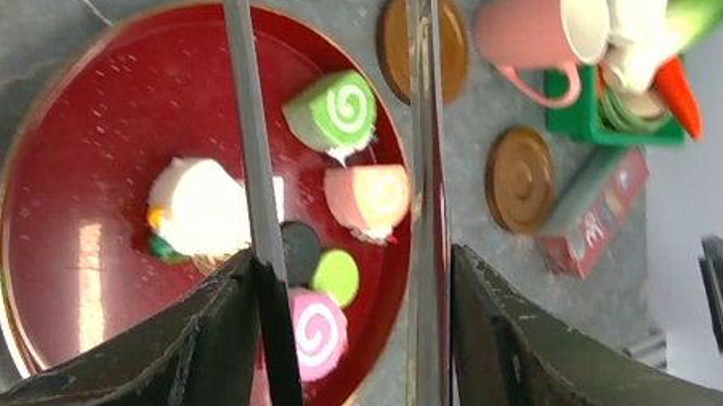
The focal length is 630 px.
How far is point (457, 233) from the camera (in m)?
0.586
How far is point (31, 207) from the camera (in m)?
0.337
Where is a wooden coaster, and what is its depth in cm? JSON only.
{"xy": [518, 177], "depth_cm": 64.0}
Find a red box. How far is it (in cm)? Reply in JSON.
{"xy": [589, 214], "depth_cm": 67.4}
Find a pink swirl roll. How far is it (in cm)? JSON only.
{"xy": [318, 321], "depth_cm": 42.5}
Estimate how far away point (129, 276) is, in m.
0.374
